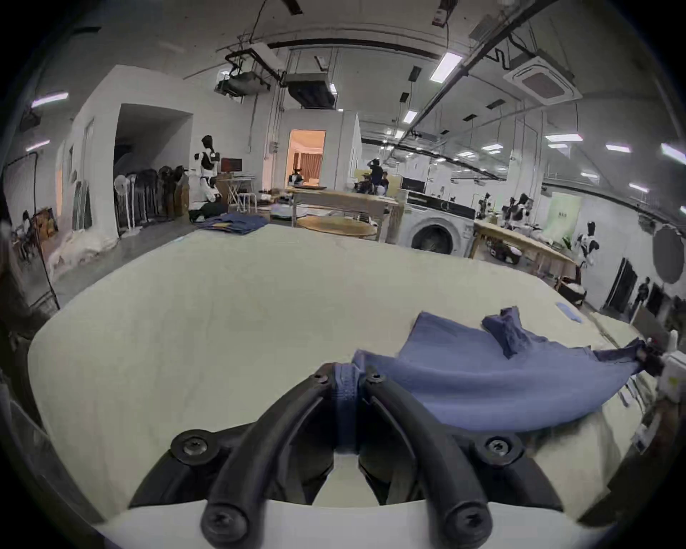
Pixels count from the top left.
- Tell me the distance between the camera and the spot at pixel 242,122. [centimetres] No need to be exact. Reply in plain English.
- The depth is 415 cm.
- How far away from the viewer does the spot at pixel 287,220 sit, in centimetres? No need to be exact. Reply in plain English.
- The depth is 359 cm.
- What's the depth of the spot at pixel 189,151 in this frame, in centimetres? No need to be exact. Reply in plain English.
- Estimated at 298 cm.
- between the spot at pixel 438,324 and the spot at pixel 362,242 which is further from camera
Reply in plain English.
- The spot at pixel 362,242, it's more distant.
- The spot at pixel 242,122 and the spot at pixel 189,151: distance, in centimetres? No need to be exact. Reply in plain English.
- Best guess: 205 cm.
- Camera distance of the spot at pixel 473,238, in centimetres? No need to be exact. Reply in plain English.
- The spot at pixel 473,238 sits about 147 cm away.
